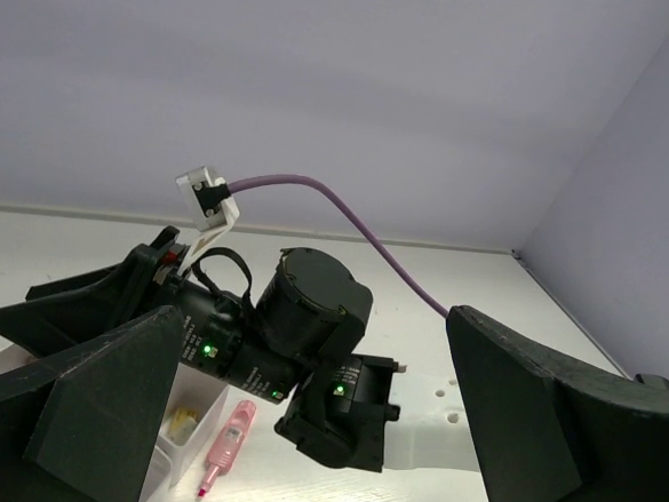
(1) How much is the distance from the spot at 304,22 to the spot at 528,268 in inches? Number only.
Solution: 29.2
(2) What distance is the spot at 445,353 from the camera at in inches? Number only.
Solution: 26.8
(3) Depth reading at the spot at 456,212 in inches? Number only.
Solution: 37.6
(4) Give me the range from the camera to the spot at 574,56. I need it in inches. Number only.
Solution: 31.6
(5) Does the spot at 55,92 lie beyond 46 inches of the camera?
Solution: no
